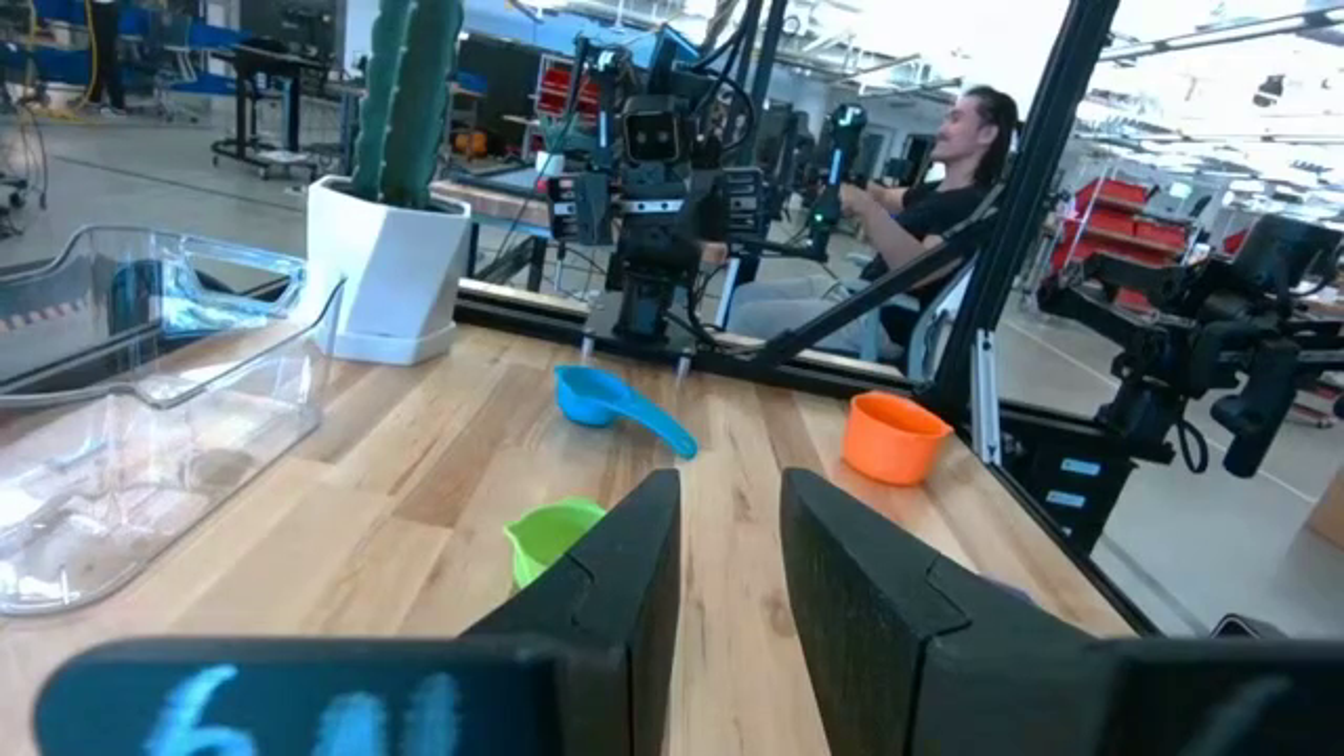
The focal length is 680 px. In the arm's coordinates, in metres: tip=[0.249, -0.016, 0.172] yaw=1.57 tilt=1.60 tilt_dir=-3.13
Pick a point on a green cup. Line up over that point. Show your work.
Green cup: pixel (553, 526)
Spot straight below the gripper: below the image
Gap right in the image ~ -0.051 m
Gap up in the image ~ 0.245 m
Image right, in the arm's axes = (cos(yaw), sin(yaw)) = (cos(1.57), sin(1.57)) = (0.001, 1.000)
Image up, in the arm's axes = (-sin(yaw), cos(yaw)) = (-1.000, 0.001)
Move = gap right * image right + gap up * image up = -0.051 * (0.001, 1.000) + 0.245 * (-1.000, 0.001) = (-0.245, -0.051) m
Goal = tip + move = (0.249, -0.016) + (-0.245, -0.051) = (0.004, -0.067) m
Length of the move = sqrt((-0.245)**2 + (-0.051)**2) = 0.250 m
Already lined up (within 0.02 m)? 0.250 >= 0.02, so no
